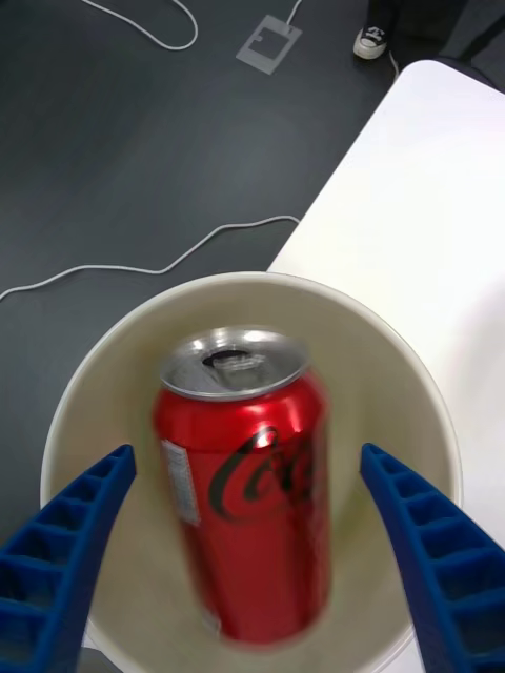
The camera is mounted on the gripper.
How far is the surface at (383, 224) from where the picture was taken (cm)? About 49.8 cm.
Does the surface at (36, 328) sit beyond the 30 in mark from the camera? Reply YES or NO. YES.
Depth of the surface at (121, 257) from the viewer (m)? About 1.294 m.
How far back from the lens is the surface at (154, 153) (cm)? About 137.6 cm.
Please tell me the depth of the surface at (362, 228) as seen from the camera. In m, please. About 0.499 m.
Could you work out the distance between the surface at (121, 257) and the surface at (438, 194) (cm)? About 101.7 cm.
